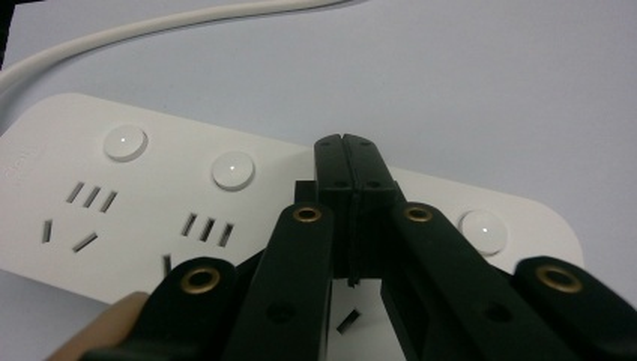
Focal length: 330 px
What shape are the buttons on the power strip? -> The buttons are round.
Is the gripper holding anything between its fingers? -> No, its fingers look closed together with nothing visible between them.
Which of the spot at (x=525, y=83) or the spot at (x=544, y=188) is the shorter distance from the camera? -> spot at (x=544, y=188)
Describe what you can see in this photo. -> A white power strip with sockets and round buttons lies on a pale, plain surface, with a white cord running behind it. A black gripper with brass-coloured rings at its joints reaches over the middle of the strip. Something skin-coloured and blurry, perhaps a finger, shows near the bottom left.
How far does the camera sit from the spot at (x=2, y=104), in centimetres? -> 16.8
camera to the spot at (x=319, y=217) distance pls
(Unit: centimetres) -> 7.3
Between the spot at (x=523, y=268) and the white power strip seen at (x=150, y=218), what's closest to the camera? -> spot at (x=523, y=268)
